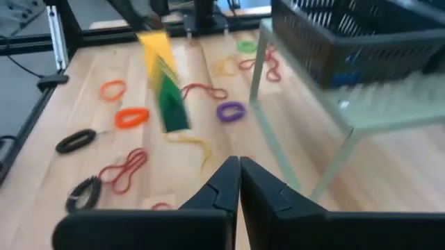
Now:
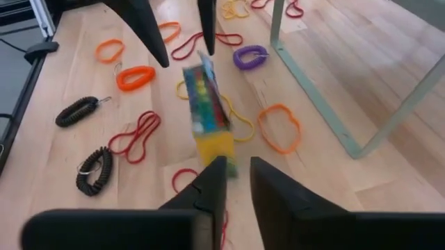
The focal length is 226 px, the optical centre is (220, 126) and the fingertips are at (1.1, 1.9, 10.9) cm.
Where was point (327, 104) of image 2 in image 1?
[287, 162]
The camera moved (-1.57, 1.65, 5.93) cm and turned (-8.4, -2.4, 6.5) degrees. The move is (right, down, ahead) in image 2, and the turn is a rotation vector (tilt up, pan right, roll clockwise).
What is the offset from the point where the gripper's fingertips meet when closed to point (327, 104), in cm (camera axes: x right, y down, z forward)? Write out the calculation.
Match in image 1: (287, 162)
Lens distortion: small
Corrected for the turn = (287, 162) rotated by (8.4, 2.4, -6.5) degrees = (298, 121)
Parallax in x = 298 - 327 = -29 px
Pixels from centre = 298 - 220 = 78 px
Depth = (focal length * move right - pixels from centre * move ahead) / parallax = (226 * (-1.57) - 78 * 5.93) / (-29) = (-354.82 - 462.54) / (-29) = -817.36 / (-29) = 28.2 cm
Right of the camera = (x - centre x) * depth / focal length = (327 - 220) * 28.2 / 226 = 13.4 cm
Down from the camera = (y - centre y) * depth / focal length = (104 - 126) * 28.2 / 226 = -2.7 cm
Offset = (right, down, depth) - fingertips = (13.4, -2.7, 28.2) - (1.1, 1.9, 10.9) = (12.3, -4.6, 17.3) cm
Would closing now pinch that exact spot? no
